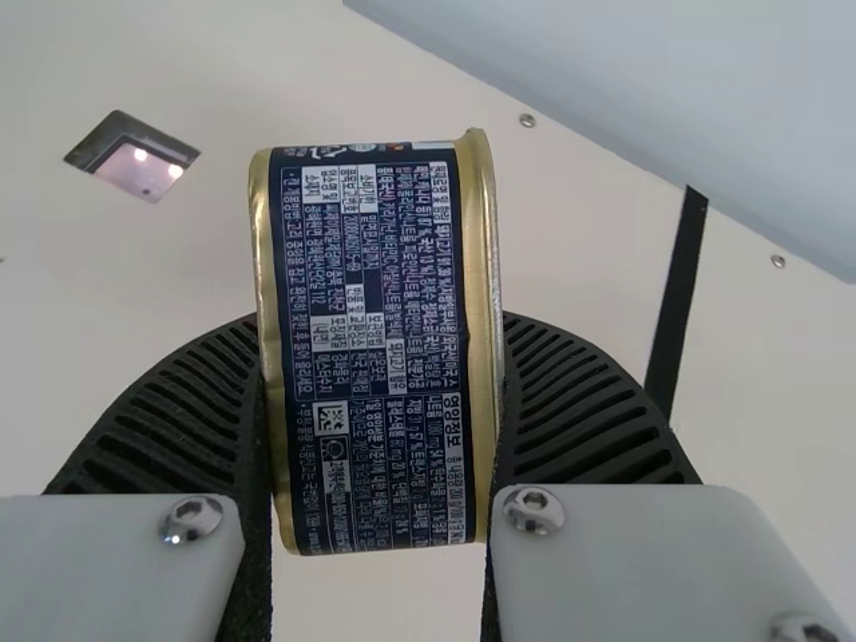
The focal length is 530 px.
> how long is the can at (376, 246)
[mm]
Roughly 77 mm
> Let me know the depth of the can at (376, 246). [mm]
Roughly 96 mm
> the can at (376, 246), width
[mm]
Roughly 44 mm
